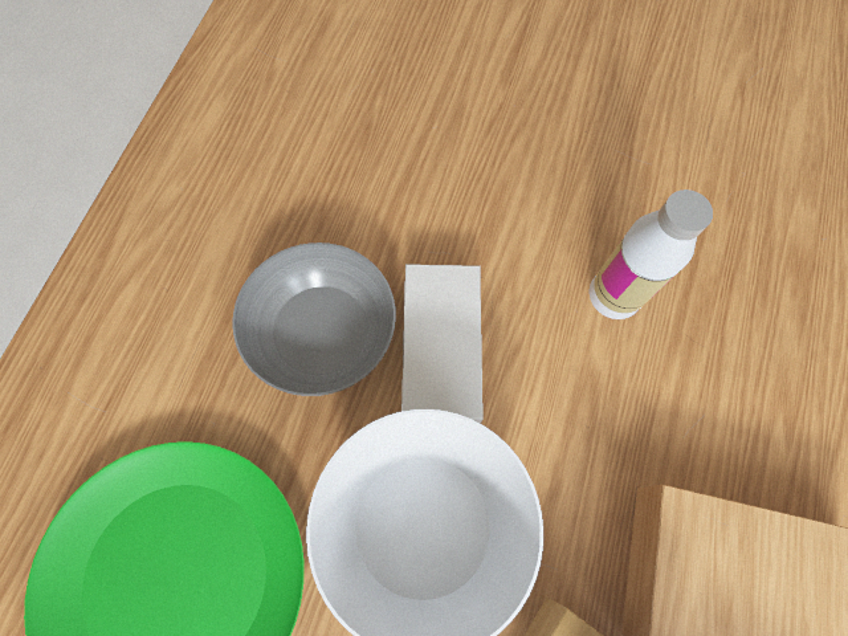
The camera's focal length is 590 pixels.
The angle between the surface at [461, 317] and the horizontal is 0 degrees.
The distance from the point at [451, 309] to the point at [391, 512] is 16 cm.
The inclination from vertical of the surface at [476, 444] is 12 degrees.
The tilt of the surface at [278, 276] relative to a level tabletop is 53 degrees.
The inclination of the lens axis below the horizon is 71 degrees.
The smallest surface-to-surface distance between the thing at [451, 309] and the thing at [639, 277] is 10 cm.
